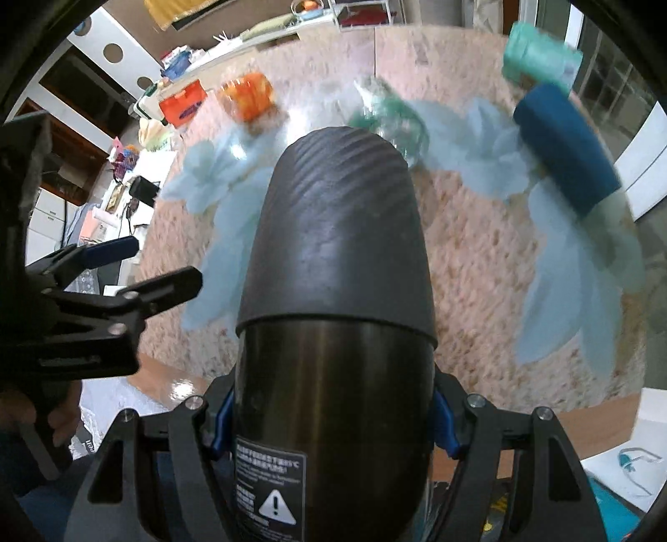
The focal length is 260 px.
Along the optical axis, pixel (349,182) is offset behind pixel (253,408) by 2 cm.
Along the optical axis, pixel (417,100) is offset behind pixel (257,280) by 14 cm.
Along the optical axis, pixel (376,230) is offset behind pixel (395,454) by 2 cm.
Pixel (376,230) and pixel (253,408) are 7 cm apart.
The dark cup at pixel (334,292) appears at a camera distance of 7 cm.
